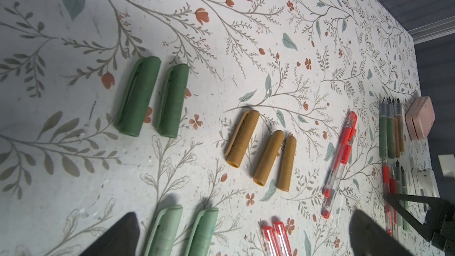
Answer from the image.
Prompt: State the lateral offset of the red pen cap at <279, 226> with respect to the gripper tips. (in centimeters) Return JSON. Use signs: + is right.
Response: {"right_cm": 3.9}

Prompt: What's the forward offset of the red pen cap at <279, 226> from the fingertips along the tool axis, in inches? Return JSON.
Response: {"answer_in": 3.2}

